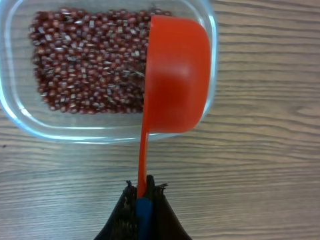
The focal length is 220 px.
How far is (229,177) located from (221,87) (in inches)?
4.42

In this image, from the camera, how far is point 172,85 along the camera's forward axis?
0.092 m

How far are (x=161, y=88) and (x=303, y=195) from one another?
303 mm

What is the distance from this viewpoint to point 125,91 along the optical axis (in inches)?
7.99

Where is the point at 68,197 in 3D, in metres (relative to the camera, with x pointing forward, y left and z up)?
(0.243, 0.105, -0.089)

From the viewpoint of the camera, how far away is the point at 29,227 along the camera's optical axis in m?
0.242

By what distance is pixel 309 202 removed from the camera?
30.2 centimetres

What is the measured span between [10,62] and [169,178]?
0.209 metres

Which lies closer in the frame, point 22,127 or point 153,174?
point 22,127

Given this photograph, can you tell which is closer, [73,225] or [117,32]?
[117,32]

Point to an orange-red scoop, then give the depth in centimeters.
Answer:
(177, 73), 9.1 centimeters

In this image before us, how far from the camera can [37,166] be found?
0.230 metres

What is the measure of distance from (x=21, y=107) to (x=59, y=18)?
0.102 metres

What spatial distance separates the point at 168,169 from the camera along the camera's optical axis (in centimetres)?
25.7

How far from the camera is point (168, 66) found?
3.56 inches

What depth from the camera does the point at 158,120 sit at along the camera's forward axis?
3.85 inches

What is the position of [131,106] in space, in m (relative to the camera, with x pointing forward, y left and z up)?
(0.207, 0.027, 0.012)
